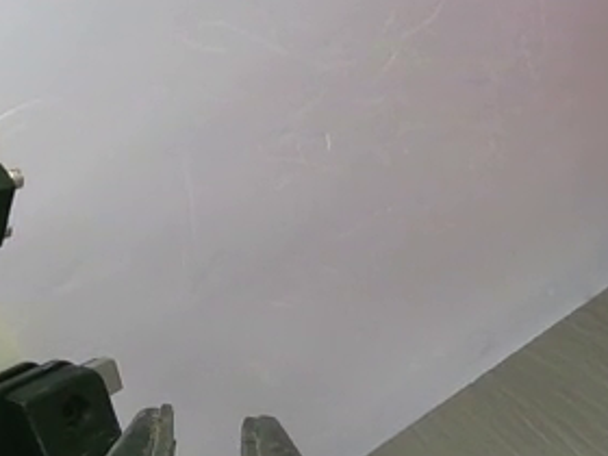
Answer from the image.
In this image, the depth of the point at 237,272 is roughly 31.5 in.
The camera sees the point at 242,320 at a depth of 31.9 in.
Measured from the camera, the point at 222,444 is 32.6 in away.
